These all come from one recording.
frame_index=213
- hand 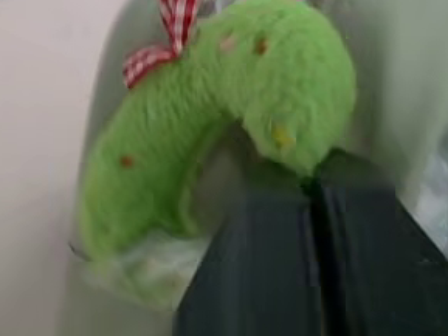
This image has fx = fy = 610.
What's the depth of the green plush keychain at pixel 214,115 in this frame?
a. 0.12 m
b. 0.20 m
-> a.
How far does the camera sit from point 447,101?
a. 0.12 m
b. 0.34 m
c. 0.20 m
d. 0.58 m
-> a.
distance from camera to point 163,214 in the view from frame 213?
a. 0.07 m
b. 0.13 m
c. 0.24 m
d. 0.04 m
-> b.
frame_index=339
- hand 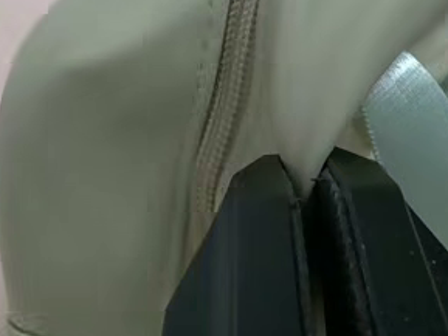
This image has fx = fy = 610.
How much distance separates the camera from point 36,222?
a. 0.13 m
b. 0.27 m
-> a.
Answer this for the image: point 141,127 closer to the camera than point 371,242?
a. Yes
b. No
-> b.
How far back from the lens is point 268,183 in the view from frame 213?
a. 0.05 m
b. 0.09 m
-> b.
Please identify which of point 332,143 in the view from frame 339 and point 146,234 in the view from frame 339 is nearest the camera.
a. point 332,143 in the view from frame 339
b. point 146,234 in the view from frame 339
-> a.
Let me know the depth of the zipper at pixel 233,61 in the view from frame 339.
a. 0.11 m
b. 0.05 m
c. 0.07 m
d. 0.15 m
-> a.
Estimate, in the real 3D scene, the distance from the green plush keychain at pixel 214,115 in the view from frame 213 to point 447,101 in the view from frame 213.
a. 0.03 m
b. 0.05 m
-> b.
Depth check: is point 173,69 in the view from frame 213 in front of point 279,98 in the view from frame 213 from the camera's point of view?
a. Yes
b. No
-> b.
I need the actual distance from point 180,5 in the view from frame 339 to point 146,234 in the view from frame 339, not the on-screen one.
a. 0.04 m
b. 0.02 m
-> a.
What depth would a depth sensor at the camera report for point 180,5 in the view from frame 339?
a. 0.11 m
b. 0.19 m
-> a.
